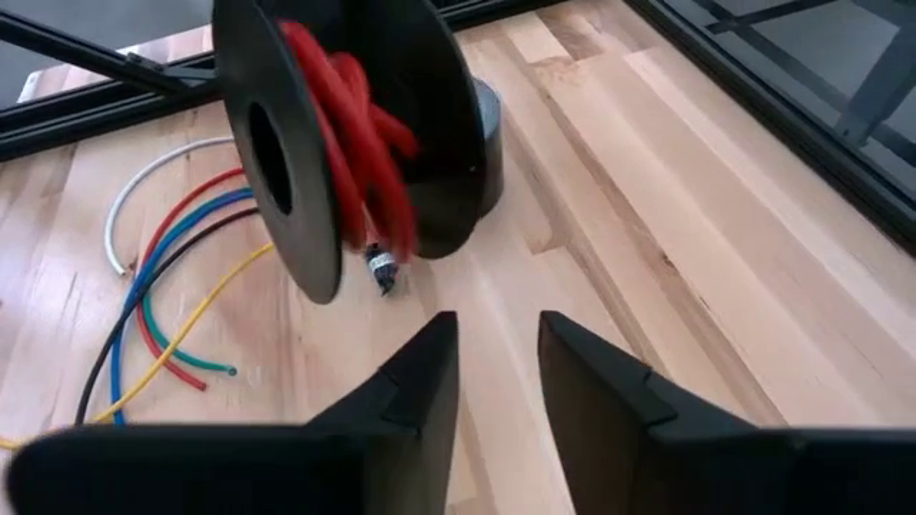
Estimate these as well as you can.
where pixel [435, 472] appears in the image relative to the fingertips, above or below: below
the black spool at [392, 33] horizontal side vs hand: left
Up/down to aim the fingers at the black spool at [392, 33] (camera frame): up
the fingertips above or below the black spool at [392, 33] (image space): below
